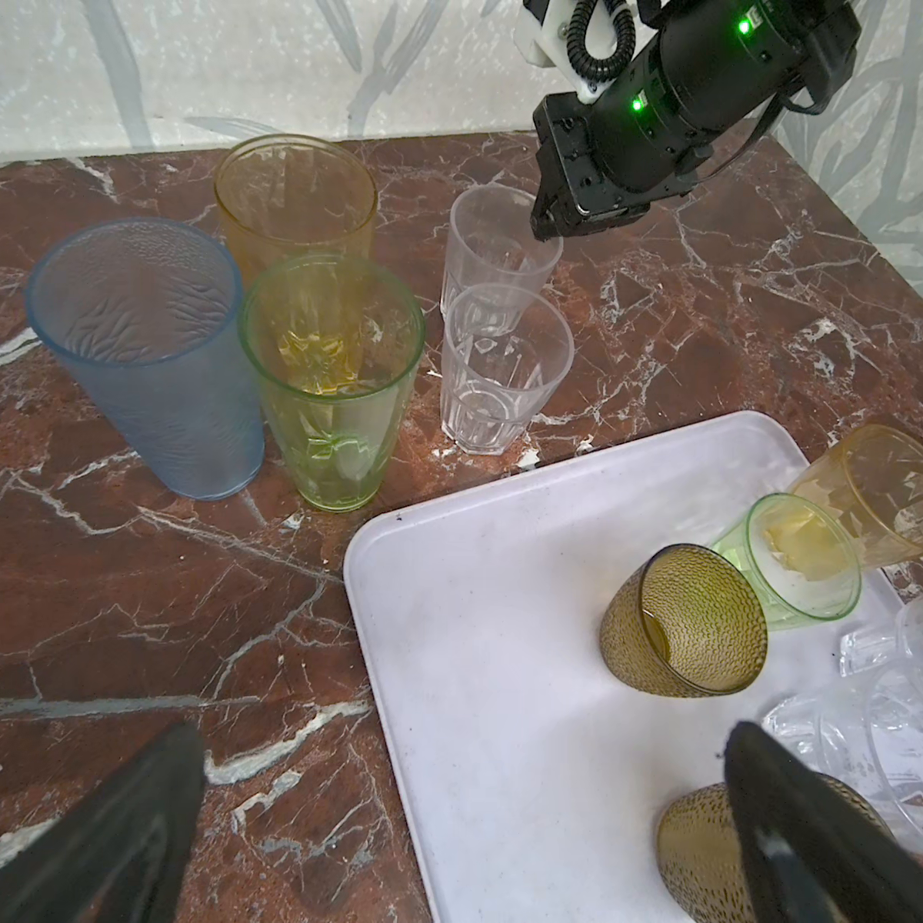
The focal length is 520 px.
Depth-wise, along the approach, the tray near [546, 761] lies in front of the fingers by 13.0 centimeters.
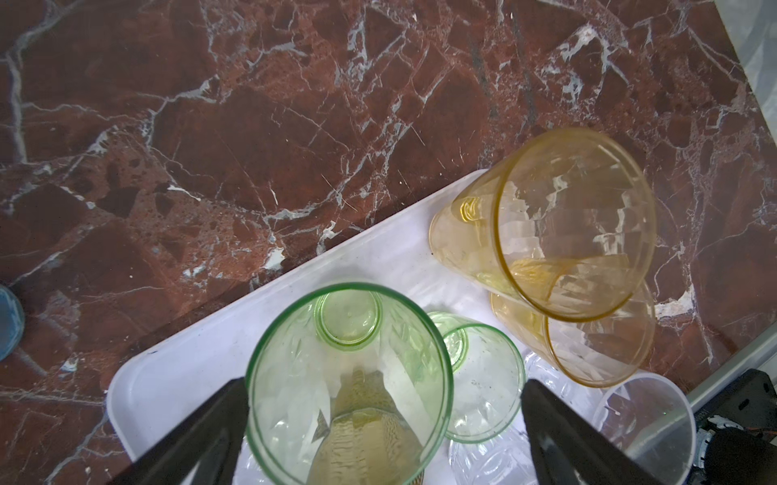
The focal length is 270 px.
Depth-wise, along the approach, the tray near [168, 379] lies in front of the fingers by 8.9 centimeters.
